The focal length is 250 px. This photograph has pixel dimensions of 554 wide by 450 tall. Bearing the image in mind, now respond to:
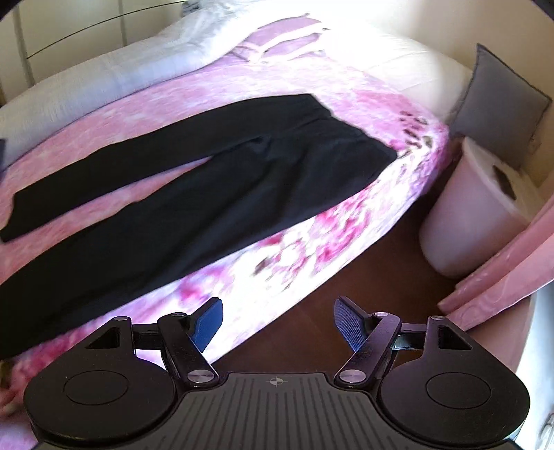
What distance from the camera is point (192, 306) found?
386mm

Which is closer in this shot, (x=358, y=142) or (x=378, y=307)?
(x=358, y=142)

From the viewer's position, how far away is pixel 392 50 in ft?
2.731

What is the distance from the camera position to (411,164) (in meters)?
0.619

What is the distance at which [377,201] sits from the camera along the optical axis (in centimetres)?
61.7

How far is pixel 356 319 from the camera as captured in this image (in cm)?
9.8

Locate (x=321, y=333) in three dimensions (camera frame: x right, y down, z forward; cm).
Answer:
(16.2, 31.0, 81.6)

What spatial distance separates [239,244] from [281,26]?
1.087 metres

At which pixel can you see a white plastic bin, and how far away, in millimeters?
[461,222], 785 millimeters

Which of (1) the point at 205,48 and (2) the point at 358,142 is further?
(1) the point at 205,48

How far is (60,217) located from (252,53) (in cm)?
98.7

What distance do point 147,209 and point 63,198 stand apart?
25.1 cm

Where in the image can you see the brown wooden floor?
(364, 263)

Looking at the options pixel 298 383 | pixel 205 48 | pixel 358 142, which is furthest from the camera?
pixel 205 48

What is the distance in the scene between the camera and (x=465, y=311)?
663mm

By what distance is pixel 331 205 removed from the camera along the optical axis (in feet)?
1.567

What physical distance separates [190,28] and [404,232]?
1.353 meters

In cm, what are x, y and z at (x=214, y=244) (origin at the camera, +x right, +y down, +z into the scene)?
(-9.4, 0.6, 40.6)

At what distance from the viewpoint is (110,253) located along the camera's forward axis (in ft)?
1.260
